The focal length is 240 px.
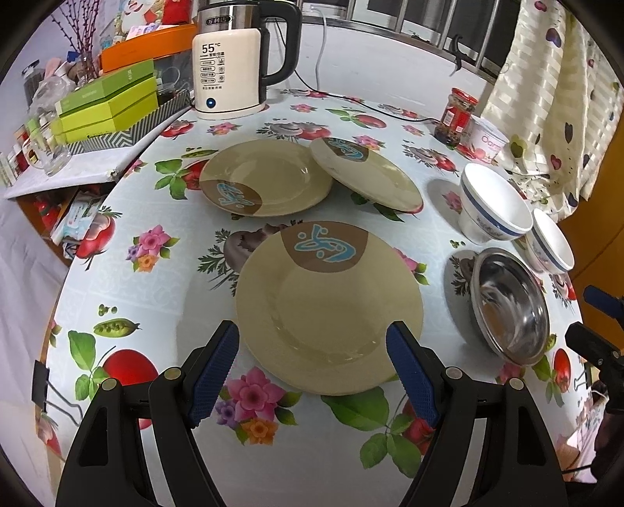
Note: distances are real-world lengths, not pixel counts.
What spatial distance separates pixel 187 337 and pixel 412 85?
795 mm

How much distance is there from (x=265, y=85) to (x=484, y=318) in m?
0.48

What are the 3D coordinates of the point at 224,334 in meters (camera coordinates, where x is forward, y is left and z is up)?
(0.098, 0.038, -0.032)

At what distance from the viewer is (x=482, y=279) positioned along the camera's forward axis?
0.674 feet

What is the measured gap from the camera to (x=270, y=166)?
271 mm

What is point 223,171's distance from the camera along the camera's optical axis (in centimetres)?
25.0

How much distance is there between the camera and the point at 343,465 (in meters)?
0.12

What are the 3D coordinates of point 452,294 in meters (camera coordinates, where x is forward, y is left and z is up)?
(0.208, -0.142, -0.032)

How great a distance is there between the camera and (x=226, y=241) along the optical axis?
213 millimetres

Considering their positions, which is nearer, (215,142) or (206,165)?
(206,165)

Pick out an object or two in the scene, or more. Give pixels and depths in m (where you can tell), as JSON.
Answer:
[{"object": "kettle", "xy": [234, 59]}, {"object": "steel bowl", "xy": [511, 306], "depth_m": 0.203}]

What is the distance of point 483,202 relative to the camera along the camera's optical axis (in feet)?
0.64

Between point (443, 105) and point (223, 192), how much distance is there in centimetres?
73.7

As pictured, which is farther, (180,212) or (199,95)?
(199,95)

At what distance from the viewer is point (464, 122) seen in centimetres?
37.3

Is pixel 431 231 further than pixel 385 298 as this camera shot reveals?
Yes

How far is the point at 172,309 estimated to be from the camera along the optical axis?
0.559 ft

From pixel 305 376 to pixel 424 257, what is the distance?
16.7 centimetres
